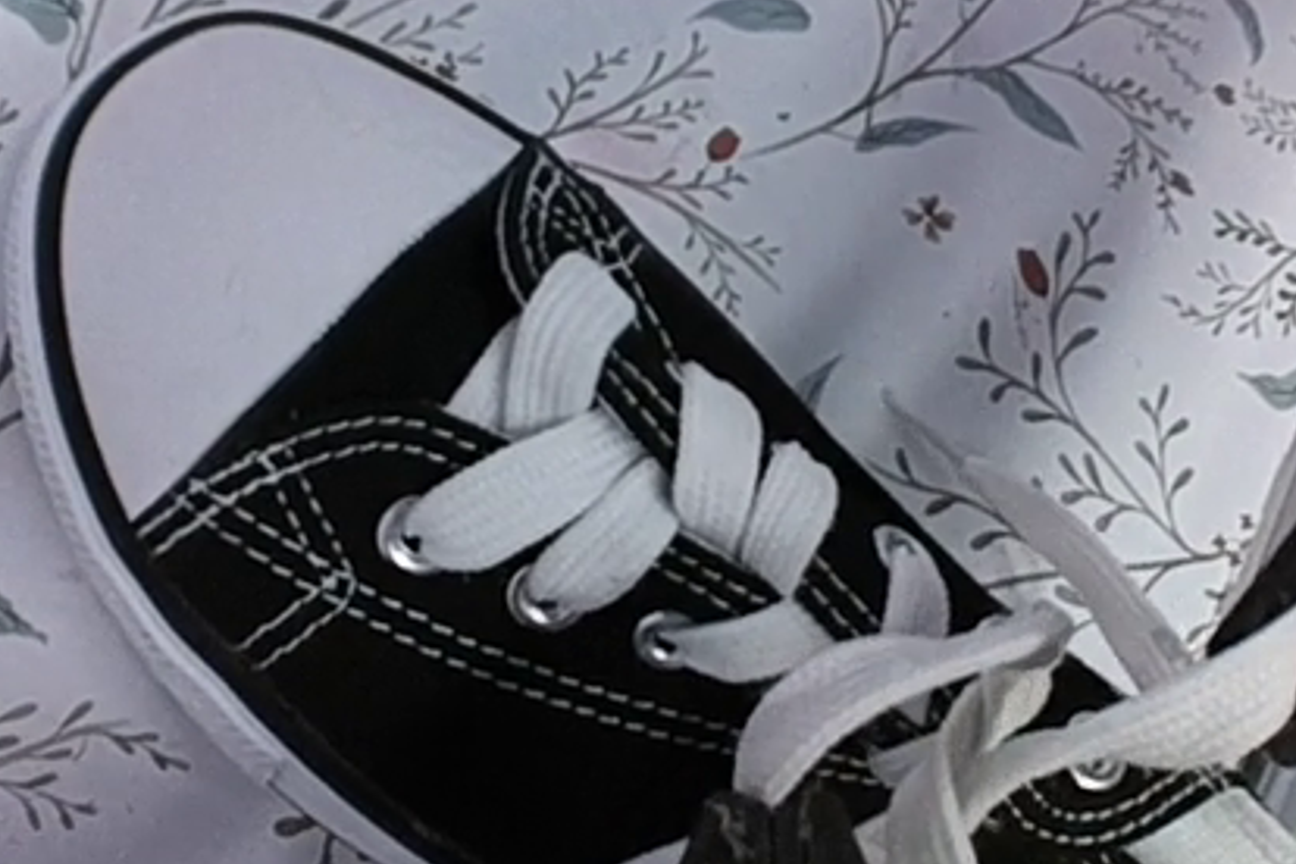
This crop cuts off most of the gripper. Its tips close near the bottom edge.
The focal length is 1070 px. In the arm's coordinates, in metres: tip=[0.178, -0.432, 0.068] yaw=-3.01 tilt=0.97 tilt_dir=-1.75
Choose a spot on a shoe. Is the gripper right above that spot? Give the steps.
Shoe: pixel (455, 511)
Going straight down, the gripper lands at: (663, 819)
Gap right in the picture ≈ -0.030 m
Gap up in the picture ≈ 0.033 m
Picture right, in the arm's axes = (cos(yaw), sin(yaw)) = (cos(-3.01), sin(-3.01)) = (-0.991, -0.131)
Picture up, in the arm's axes = (-sin(yaw), cos(yaw)) = (0.131, -0.991)
Move = gap right · picture right + gap up · picture up = -0.030 · (-0.991, -0.131) + 0.033 · (0.131, -0.991) = (0.034, -0.029) m
New position = tip + move = (0.178, -0.432) + (0.034, -0.029) = (0.212, -0.461) m
Length of the move = √(0.034² + (-0.029)²) = 0.045 m
Lined up (within 0.02 m)? 0.045 ≥ 0.02, so no
